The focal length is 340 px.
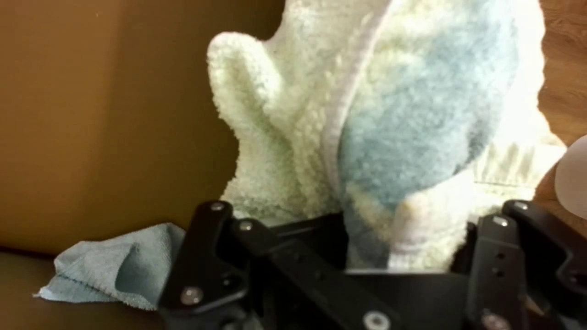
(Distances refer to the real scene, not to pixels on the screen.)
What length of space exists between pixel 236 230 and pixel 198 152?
290 mm

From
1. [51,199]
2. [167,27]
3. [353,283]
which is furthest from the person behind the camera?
[51,199]

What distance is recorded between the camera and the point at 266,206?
0.472 feet

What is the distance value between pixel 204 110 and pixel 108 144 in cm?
11.6

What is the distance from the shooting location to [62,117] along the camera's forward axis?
375 millimetres

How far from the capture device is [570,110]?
864 millimetres

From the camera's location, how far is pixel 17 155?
0.38 m

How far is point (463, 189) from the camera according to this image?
0.361 ft

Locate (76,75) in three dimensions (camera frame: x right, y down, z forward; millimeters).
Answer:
(-239, -99, 367)

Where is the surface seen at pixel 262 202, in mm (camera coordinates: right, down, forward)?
(-14, 16, 143)

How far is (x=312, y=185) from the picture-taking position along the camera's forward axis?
0.13 meters

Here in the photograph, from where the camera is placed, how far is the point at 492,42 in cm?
10.3

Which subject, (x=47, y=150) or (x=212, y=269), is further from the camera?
(x=47, y=150)

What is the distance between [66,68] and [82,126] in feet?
0.21

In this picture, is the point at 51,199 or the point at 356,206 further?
the point at 51,199

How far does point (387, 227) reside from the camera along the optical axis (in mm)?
112

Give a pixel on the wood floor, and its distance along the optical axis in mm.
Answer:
(566, 63), 845 mm

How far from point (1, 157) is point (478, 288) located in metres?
0.49
